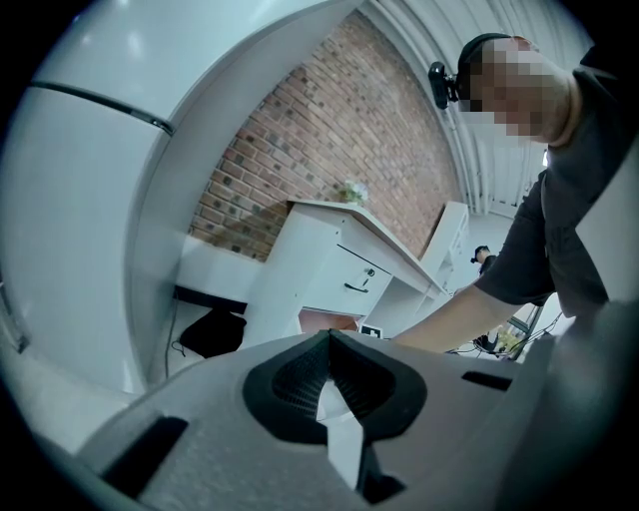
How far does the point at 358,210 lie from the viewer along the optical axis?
0.327 metres

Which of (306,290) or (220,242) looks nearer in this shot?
(306,290)

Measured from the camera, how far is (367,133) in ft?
2.820

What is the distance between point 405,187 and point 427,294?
963 mm

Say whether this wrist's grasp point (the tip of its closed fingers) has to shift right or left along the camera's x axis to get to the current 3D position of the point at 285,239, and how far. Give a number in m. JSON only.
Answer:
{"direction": "left", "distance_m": 0.188}

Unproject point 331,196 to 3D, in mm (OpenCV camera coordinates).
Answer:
(44, -378, 923)

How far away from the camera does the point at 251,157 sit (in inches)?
24.74

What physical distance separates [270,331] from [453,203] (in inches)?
94.91

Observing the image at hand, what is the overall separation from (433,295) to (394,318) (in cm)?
34.7

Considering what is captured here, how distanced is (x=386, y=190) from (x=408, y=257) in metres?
0.860

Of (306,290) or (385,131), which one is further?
(385,131)

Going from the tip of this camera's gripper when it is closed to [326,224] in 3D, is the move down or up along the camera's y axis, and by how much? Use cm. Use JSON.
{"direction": "up", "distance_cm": 14.4}

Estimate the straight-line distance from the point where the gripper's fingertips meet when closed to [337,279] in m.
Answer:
0.320

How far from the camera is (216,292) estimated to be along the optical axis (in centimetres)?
73.5

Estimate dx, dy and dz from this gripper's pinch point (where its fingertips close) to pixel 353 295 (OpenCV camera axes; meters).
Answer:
(0.088, 0.081, 0.379)

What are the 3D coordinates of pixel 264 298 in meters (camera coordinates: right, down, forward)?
(-0.267, 0.191, 0.623)

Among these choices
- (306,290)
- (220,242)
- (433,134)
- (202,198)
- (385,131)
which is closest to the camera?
(306,290)

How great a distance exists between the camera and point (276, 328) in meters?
0.450

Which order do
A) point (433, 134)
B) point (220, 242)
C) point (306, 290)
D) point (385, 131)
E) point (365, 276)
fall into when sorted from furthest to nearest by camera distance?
point (433, 134) > point (385, 131) > point (220, 242) > point (365, 276) > point (306, 290)

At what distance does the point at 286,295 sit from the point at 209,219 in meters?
0.575

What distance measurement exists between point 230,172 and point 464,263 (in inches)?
134.08

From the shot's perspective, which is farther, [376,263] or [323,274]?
[376,263]

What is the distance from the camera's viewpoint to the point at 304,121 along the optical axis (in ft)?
2.181

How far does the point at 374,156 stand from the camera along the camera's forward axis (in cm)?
95.7

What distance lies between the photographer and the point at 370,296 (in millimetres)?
542

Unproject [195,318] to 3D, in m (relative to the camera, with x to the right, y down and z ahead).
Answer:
(-0.714, 0.350, 0.646)

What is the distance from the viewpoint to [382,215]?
47.56 inches
